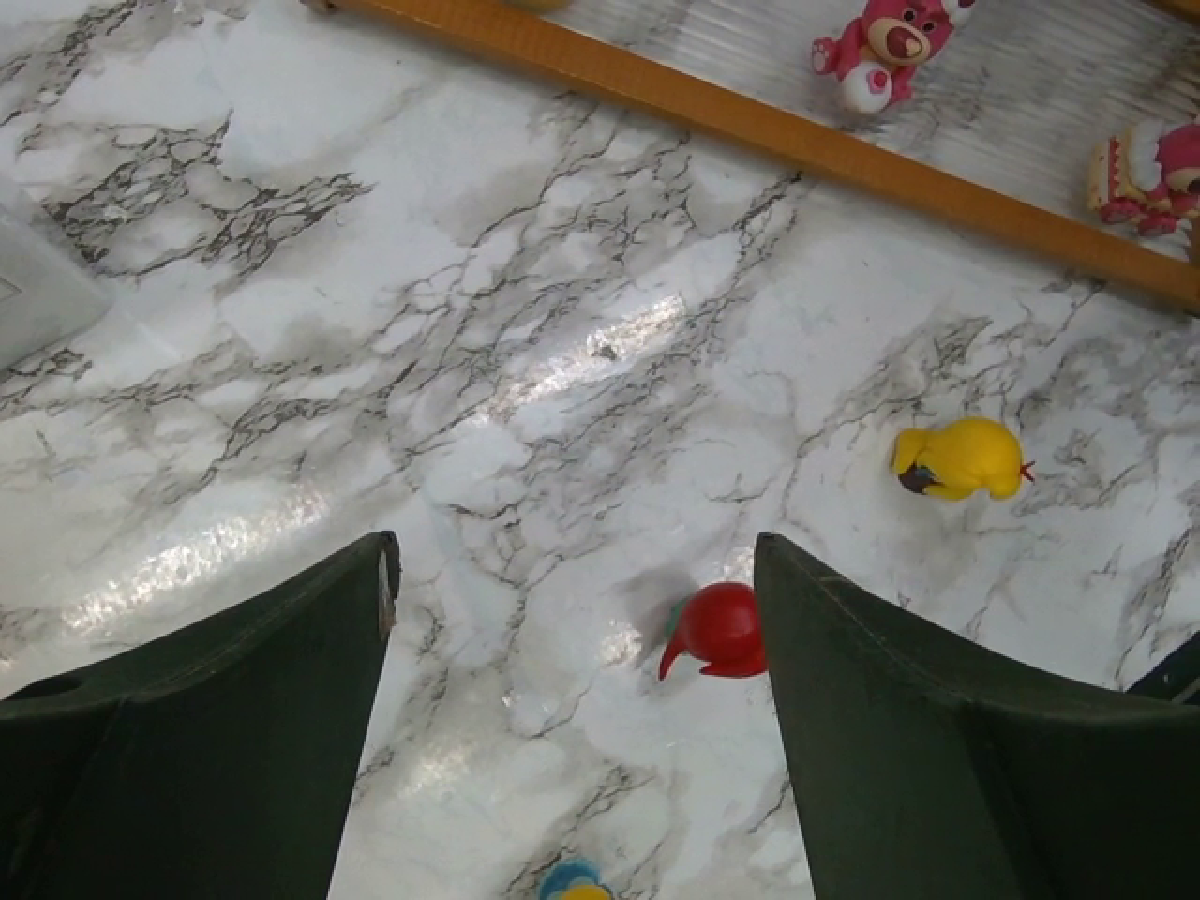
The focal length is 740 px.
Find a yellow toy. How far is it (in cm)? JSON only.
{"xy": [972, 454], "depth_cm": 31.0}
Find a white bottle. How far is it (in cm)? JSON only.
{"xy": [51, 299], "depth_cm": 23.2}
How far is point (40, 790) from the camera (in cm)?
5.6
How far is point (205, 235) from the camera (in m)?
0.278
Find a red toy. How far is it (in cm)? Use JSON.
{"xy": [719, 629], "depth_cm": 27.4}
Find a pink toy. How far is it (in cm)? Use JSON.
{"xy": [1144, 182], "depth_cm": 35.2}
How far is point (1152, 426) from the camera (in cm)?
40.4
